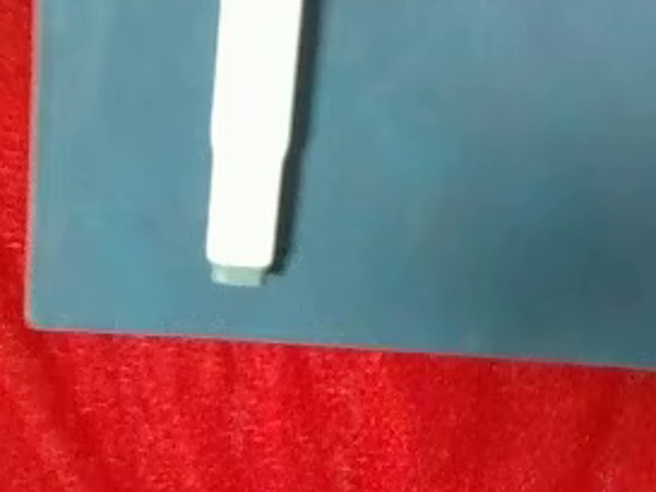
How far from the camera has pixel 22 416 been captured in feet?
1.132

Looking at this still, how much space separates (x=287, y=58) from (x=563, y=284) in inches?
3.20

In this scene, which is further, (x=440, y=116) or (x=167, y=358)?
(x=167, y=358)

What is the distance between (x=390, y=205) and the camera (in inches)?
12.56

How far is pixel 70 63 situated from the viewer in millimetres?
307

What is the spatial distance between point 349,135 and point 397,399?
0.070 meters

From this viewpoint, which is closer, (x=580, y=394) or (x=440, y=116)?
(x=440, y=116)

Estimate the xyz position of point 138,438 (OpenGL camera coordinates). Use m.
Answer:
(-0.045, -0.046, -0.348)

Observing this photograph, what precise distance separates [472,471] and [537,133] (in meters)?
0.086

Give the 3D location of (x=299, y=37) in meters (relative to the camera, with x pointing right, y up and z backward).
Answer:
(-0.006, 0.044, -0.307)

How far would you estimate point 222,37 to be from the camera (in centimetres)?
29.6

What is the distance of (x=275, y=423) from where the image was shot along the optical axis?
1.141ft

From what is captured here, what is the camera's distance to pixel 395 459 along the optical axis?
1.149ft

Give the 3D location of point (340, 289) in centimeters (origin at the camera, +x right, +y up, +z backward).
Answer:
(0.3, -1.0, -32.3)

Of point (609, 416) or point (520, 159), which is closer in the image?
point (520, 159)

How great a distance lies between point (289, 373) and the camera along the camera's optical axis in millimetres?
345

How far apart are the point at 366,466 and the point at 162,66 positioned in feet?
0.361

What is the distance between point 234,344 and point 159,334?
1.8 cm

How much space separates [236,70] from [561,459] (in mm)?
127

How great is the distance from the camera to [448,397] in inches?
13.66

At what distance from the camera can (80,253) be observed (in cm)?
31.7
